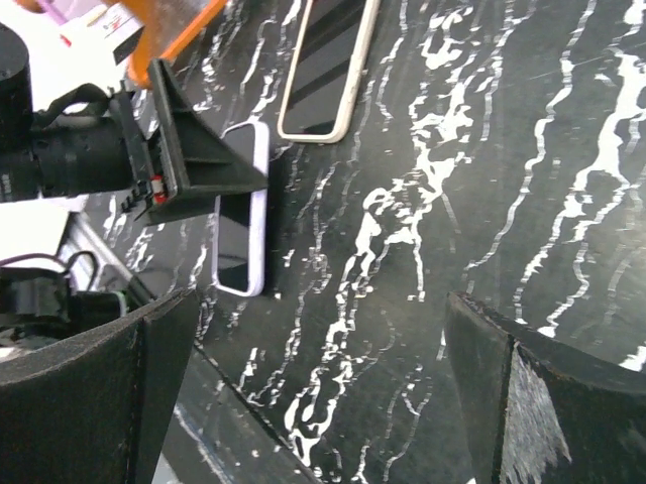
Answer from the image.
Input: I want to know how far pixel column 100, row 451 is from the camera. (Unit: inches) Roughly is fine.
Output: Approx. 4 inches.
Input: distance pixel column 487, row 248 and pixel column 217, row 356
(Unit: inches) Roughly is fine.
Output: Approx. 11 inches.
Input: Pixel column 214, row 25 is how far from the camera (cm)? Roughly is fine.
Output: Approx. 53 centimetres.
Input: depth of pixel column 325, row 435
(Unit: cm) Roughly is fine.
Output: Approx. 32 centimetres.
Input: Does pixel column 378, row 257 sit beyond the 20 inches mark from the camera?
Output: No.
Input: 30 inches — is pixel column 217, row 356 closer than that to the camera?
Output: Yes.
